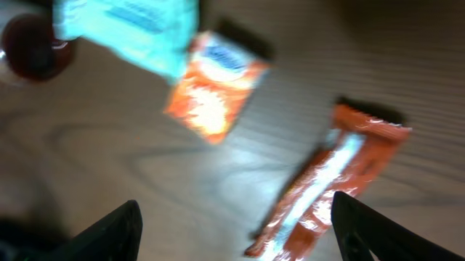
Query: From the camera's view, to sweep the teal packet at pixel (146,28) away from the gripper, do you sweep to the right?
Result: no
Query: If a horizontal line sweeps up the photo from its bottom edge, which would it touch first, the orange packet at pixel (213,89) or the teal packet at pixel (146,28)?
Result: the orange packet
